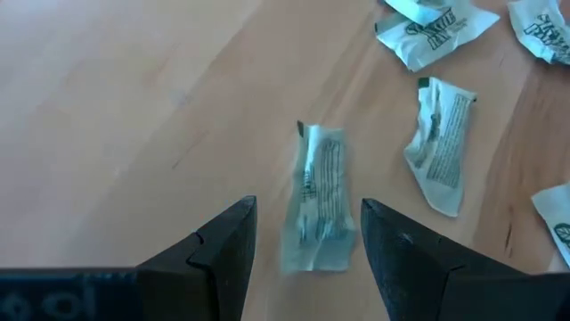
If the photo were cut along a vertical line running between the pale green sachet at (317, 232) and the thin packet at (434, 150), which piece would hold the pale green sachet at (317, 232), the right or left one?
left
In this photo, which way should my eyes move to go from the pale green sachet at (317, 232) to the thin packet at (434, 150), left or right?
right
